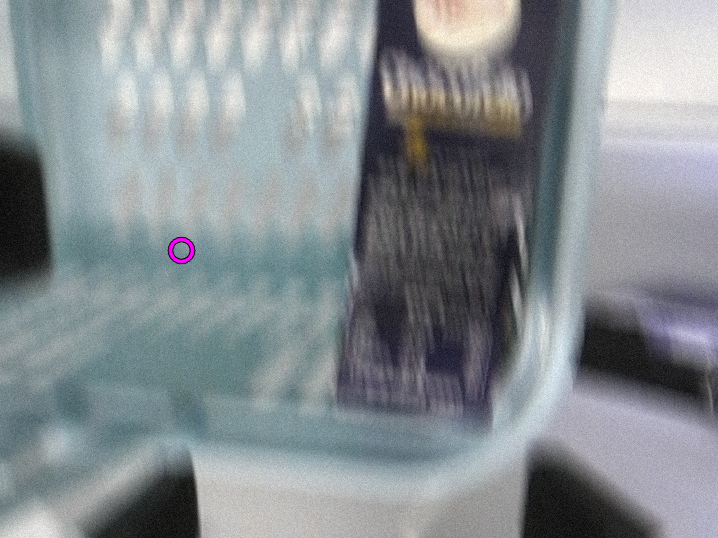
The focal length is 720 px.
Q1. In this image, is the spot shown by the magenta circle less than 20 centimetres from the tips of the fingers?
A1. Nope.

